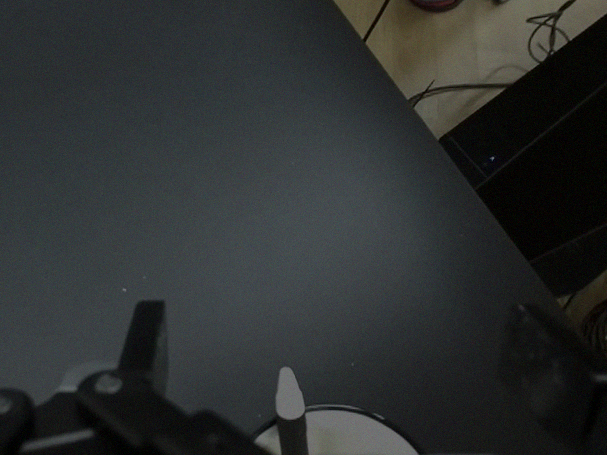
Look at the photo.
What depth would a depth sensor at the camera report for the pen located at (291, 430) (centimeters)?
22.8 cm
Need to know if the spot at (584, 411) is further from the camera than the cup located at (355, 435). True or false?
false
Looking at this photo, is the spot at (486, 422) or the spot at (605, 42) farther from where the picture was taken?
the spot at (605, 42)
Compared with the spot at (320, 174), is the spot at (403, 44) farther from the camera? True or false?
true
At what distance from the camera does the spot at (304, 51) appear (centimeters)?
40.7 cm
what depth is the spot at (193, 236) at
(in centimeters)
35.0 cm
